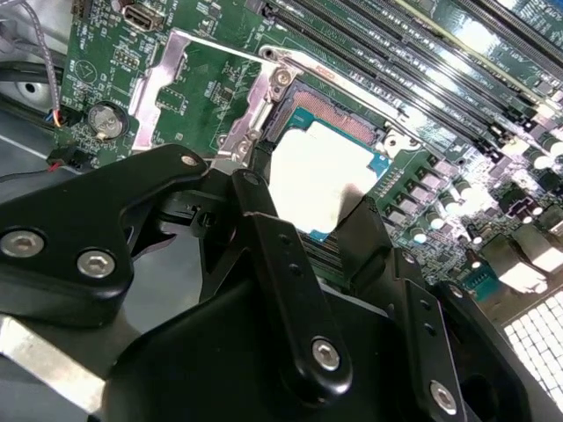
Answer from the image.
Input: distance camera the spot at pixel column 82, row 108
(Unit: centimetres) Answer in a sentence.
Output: The distance between the lens and the spot at pixel column 82, row 108 is 20.5 centimetres.
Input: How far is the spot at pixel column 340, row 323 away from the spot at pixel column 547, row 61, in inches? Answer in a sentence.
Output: The spot at pixel column 340, row 323 and the spot at pixel column 547, row 61 are 6.8 inches apart.
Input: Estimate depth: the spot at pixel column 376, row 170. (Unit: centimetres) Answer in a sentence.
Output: The depth of the spot at pixel column 376, row 170 is 15.6 centimetres.
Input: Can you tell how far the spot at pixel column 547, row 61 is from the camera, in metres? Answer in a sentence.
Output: In camera coordinates, the spot at pixel column 547, row 61 has a depth of 0.167 metres.
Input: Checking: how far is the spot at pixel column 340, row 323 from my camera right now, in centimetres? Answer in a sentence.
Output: The distance between the lens and the spot at pixel column 340, row 323 is 8.2 centimetres.
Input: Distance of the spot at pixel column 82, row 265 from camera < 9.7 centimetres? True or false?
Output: true
